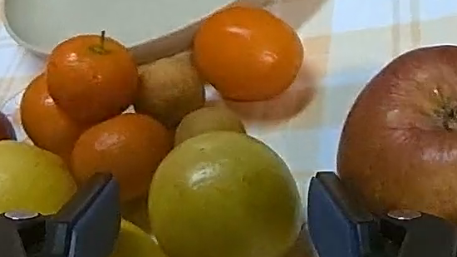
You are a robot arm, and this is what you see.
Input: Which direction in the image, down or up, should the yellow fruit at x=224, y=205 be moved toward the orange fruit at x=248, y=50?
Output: up
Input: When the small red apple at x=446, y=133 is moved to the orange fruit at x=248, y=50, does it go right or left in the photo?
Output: left
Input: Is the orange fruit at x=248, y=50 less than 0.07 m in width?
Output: yes
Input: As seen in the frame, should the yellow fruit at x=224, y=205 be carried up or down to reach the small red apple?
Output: up
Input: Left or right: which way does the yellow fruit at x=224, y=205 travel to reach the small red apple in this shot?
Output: right
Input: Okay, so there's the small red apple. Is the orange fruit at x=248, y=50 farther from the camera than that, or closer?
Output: farther
